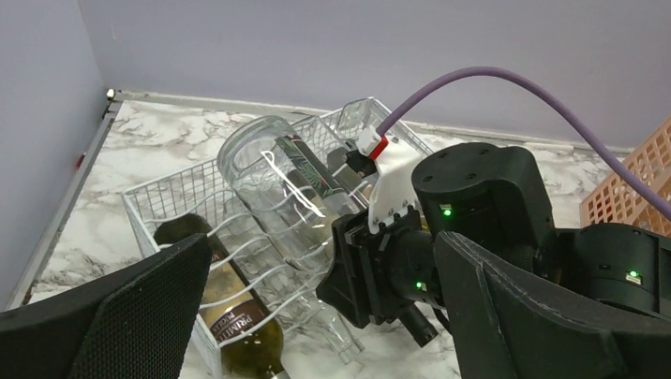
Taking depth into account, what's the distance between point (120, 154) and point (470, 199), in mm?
594 mm.

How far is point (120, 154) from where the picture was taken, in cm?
64.5 cm.

